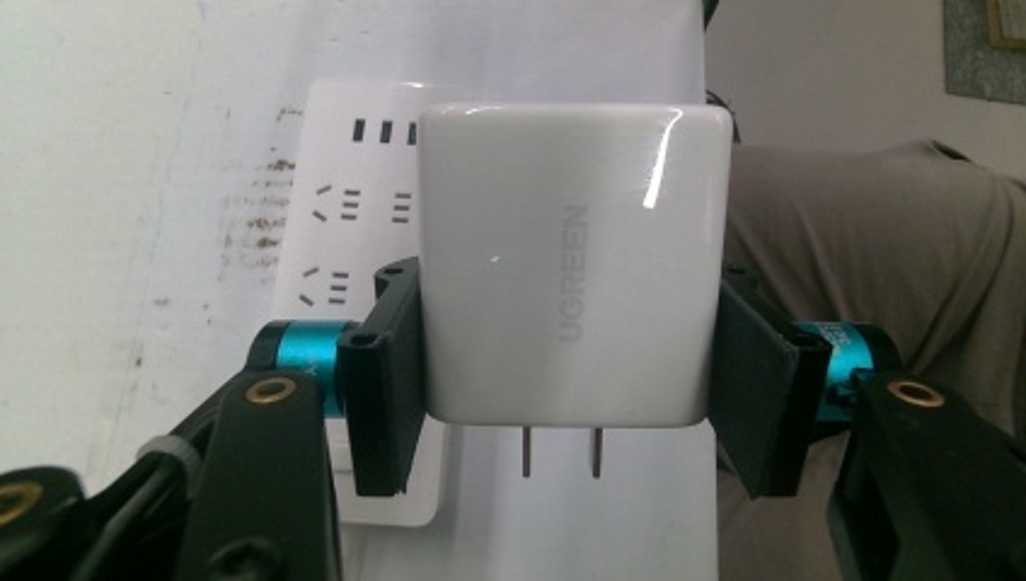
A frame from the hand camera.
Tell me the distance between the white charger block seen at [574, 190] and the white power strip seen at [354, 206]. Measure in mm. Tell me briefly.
roughly 194 mm
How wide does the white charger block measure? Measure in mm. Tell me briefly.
I'd put it at 50 mm.
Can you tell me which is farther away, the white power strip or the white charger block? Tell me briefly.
Looks like the white power strip.
